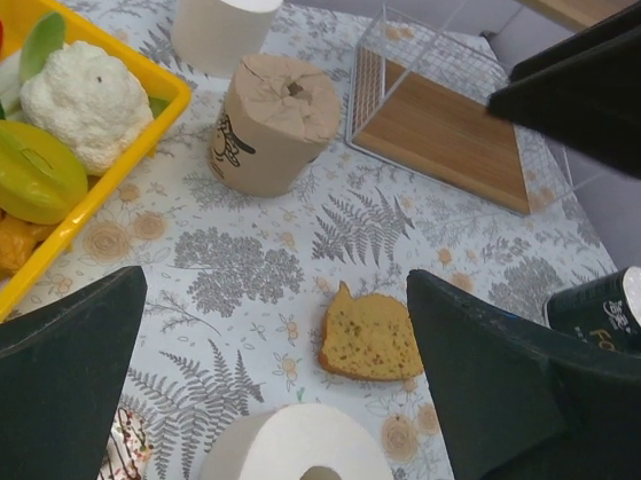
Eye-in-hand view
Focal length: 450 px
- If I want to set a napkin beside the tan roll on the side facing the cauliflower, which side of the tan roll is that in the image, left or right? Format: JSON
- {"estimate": "left"}
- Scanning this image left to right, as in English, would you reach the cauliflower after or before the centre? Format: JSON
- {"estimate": "before"}
